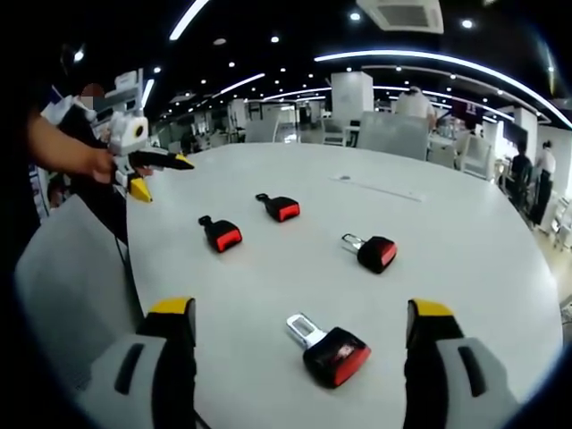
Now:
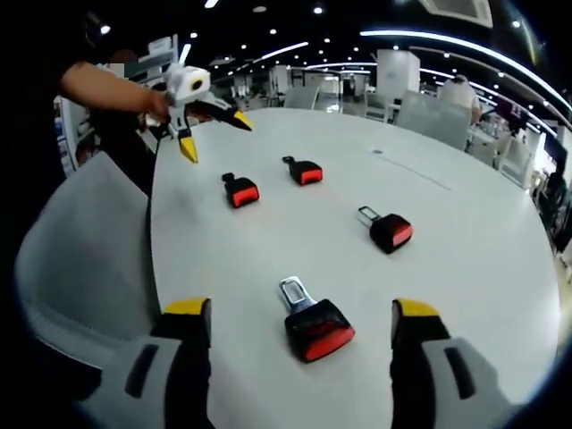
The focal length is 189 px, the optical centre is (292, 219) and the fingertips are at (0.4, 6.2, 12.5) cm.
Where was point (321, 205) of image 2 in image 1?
[303, 238]
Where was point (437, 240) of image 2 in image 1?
[420, 252]
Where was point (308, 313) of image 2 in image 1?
[324, 343]
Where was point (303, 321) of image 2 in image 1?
[323, 352]
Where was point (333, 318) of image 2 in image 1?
[351, 342]
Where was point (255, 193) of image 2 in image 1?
[238, 235]
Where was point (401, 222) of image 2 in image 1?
[385, 242]
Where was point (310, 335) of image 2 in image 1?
[333, 363]
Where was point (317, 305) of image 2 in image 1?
[330, 334]
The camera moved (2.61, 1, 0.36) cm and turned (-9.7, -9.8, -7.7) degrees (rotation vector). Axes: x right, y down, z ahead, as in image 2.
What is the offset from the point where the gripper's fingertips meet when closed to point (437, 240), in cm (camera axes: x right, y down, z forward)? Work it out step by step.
In image 1: (420, 252)
Lens distortion: too large to triangulate
Depth ≈ 22.4 cm
Right of the camera ≈ 22.0 cm
Down from the camera ≈ 3.3 cm
Offset = (right, down, depth) - fingertips = (22.0, 3.3, 22.4) - (0.4, 6.2, 12.5) = (21.6, -2.9, 9.9) cm
Between the fingers? no
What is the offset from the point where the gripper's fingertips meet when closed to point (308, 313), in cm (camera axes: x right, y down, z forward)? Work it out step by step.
In image 1: (324, 343)
Lens distortion: large, but it has little effect on this depth
With the camera's turn undone = (324, 343) rotated by (9.7, 9.8, 7.7) degrees = (340, 310)
Shift in x = 340 - 308 = 32 px
Pixels from centre = 340 - 292 = 48 px
Depth = (focal length × move right - pixels from centre × move ahead) / shift = (189 × 2.61 - 48 × 0.36) / 32 = (493.29 - 17.28) / 32 = 476.01 / 32 = 14.9 cm
Right of the camera ≈ 1.4 cm
Down from the camera ≈ 8.2 cm
Offset = (right, down, depth) - fingertips = (1.4, 8.2, 14.9) - (0.4, 6.2, 12.5) = (1.0, 2.0, 2.4) cm
Between the fingers? no
